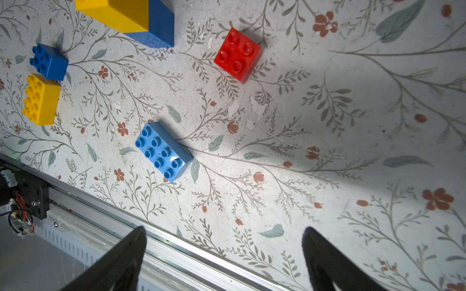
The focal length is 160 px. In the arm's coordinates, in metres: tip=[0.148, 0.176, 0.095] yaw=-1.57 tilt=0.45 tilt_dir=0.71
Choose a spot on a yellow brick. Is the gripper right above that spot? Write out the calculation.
Yellow brick: pixel (42, 92)
Spot straight below the gripper: (251, 181)
Gap right in the image ≈ -0.295 m
Gap up in the image ≈ 0.096 m
Image right, in the arm's axes = (cos(yaw), sin(yaw)) = (cos(-1.57), sin(-1.57)) = (0.001, -1.000)
Image up, in the arm's axes = (-sin(yaw), cos(yaw)) = (1.000, 0.001)
Move = gap right * image right + gap up * image up = -0.295 * (0.001, -1.000) + 0.096 * (1.000, 0.001) = (0.096, 0.295) m
Target = tip + move = (0.148, 0.176) + (0.096, 0.295) = (0.244, 0.471) m
Length of the move = sqrt(0.096^2 + 0.295^2) = 0.310 m
Lined up (within 0.02 m)? 0.310 >= 0.02, so no
